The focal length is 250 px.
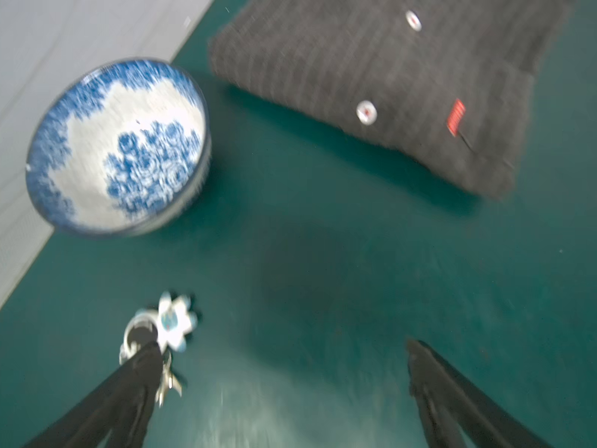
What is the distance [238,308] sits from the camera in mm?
170

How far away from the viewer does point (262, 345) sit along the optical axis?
163mm

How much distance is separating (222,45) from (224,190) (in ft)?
0.367

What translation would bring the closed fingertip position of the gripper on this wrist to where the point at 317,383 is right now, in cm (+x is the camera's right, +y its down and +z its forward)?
(1.8, 4.2, 6.1)

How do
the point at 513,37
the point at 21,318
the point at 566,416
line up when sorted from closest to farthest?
the point at 566,416 < the point at 21,318 < the point at 513,37

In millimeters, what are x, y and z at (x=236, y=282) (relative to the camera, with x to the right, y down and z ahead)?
(-45, 38, 174)

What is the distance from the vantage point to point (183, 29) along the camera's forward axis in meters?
0.239

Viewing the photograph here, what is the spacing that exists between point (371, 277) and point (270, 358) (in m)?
0.082

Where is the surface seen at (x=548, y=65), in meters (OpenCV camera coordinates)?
(0.193, -0.114, 0.203)

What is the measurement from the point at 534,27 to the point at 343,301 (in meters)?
0.256

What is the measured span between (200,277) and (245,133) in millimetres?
113

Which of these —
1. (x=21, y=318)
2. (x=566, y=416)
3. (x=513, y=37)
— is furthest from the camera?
(x=513, y=37)

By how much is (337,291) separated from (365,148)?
4.02 inches

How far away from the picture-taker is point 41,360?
0.550 feet

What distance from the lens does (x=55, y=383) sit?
0.535 feet

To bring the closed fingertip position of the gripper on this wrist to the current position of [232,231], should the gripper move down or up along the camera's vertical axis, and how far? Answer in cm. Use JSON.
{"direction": "up", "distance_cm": 4.4}

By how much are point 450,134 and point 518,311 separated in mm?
111

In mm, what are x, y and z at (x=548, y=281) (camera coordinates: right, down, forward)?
(154, 33, 165)

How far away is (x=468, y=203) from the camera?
0.180m

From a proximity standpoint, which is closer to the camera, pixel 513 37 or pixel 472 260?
pixel 472 260

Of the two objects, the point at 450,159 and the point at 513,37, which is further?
the point at 513,37

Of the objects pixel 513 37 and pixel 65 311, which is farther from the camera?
pixel 513 37

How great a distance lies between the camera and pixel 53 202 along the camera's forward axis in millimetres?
147

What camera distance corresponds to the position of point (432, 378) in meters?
0.086

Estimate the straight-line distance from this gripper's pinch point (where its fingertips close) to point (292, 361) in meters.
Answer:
0.073

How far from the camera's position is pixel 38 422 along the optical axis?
0.521ft

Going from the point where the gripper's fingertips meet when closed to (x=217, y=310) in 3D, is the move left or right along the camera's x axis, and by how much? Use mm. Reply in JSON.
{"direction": "left", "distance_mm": 50}
